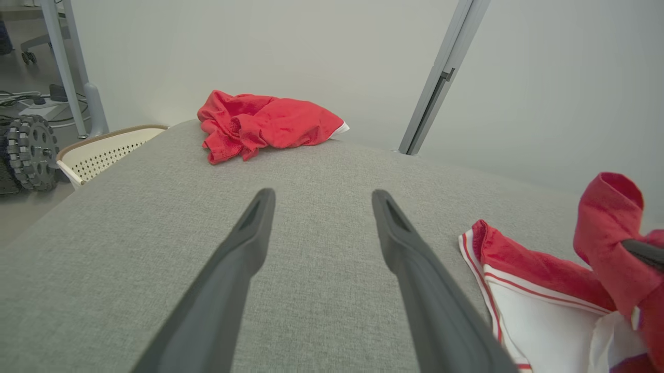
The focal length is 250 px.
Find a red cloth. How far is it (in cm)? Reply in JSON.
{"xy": [252, 122], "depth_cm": 35.4}
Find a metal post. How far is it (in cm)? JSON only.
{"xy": [56, 42], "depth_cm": 75.1}
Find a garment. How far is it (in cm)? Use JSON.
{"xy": [563, 332], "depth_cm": 22.8}
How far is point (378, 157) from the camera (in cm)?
46.0
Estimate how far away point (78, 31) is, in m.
0.69
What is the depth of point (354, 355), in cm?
18.6
